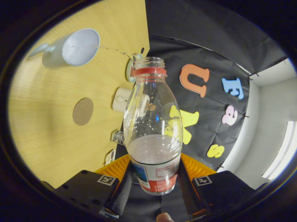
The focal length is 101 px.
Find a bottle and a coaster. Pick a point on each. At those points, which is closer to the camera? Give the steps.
Bottle: at (152, 123), depth ≈ 8.7 cm
Coaster: at (83, 111), depth ≈ 26.7 cm
Compare the depths: 8.7 < 26.7
Closer: bottle
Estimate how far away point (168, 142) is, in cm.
9.0
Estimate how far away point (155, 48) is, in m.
0.77
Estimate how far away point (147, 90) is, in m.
0.09
